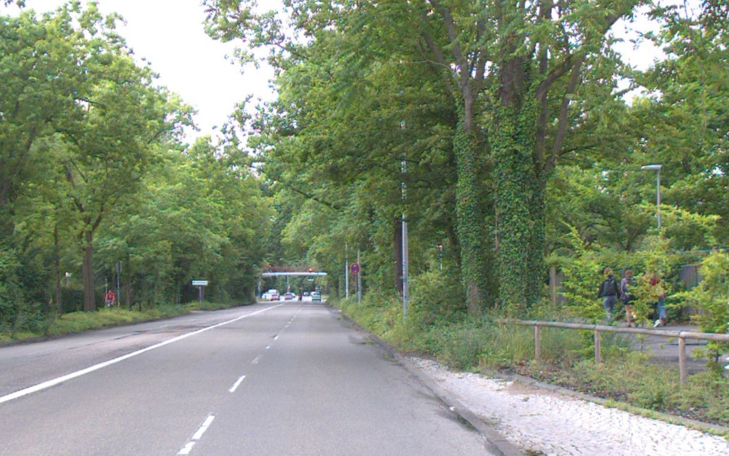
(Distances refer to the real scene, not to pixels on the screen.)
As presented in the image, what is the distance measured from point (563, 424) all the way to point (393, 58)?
14931 millimetres

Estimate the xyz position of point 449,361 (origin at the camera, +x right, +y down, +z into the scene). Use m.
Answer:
(1.55, 2.30, 19.80)

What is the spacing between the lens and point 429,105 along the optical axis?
24.3 metres

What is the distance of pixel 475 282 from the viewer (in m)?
22.9

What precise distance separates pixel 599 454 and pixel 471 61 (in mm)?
16931

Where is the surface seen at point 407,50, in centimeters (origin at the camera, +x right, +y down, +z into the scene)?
(97, -383, 2526)

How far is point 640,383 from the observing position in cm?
1403

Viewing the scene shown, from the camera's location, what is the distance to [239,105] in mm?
41809

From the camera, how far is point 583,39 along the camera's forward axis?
18.6 metres

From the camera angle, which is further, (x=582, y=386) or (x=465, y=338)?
(x=465, y=338)

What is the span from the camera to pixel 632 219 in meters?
47.0

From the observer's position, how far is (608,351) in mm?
17328

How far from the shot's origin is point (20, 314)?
37.7 metres

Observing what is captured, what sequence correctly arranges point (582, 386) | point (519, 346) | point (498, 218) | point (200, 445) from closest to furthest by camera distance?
point (200, 445) < point (582, 386) < point (519, 346) < point (498, 218)

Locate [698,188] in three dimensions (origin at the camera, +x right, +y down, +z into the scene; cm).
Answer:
(1027, -115, 3432)

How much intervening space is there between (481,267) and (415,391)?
7.38m

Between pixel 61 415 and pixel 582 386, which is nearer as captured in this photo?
pixel 61 415

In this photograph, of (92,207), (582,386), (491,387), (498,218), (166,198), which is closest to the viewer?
(582,386)

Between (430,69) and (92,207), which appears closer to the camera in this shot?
(430,69)

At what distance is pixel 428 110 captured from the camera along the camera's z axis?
2532cm

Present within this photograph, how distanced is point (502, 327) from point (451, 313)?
4.48 meters

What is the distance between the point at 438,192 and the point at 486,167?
1299 millimetres

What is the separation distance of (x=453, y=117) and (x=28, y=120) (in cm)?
2063
